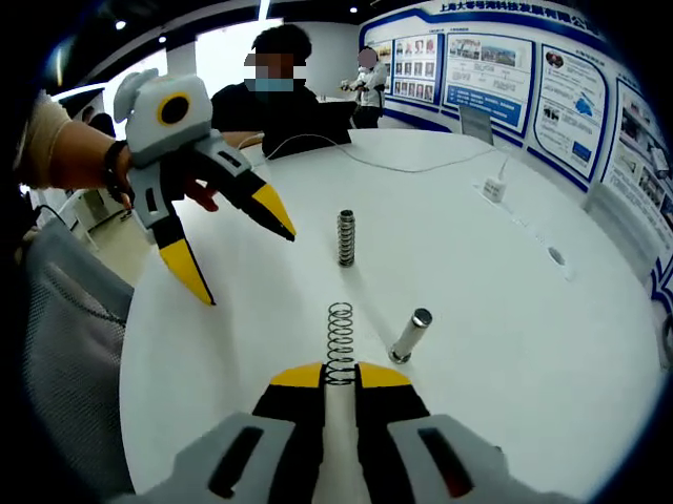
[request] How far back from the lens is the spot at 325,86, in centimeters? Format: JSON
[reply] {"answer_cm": 322.1}
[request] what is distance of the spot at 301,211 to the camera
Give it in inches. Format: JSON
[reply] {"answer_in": 11.3}
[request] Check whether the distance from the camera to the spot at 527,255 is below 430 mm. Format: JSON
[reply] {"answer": true}
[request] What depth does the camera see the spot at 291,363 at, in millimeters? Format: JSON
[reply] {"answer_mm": 147}
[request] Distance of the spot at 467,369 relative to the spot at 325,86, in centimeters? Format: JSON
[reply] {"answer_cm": 456.2}
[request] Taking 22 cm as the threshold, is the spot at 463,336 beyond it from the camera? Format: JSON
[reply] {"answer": false}
